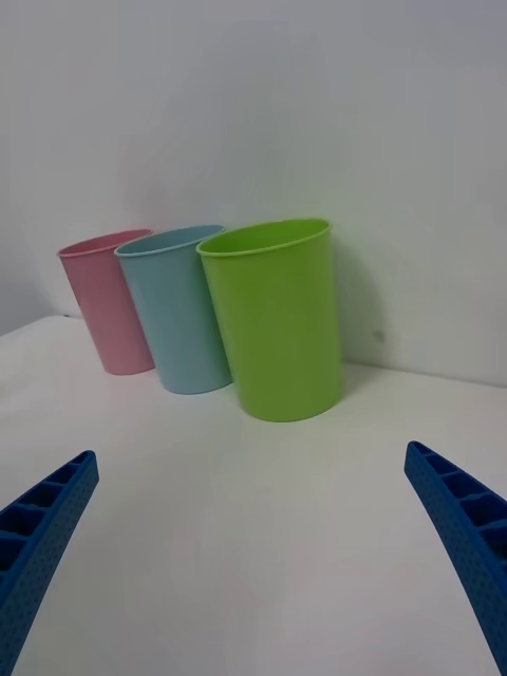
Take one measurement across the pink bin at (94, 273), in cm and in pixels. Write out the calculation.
Real span ≈ 25.2 cm
Opposite edges: (105, 235), (106, 370)
Span in pixels = √((106 - 105)² + (370 - 235)²) = 135 px
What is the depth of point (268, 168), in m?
0.575
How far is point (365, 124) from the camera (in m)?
0.475
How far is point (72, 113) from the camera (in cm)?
75.7
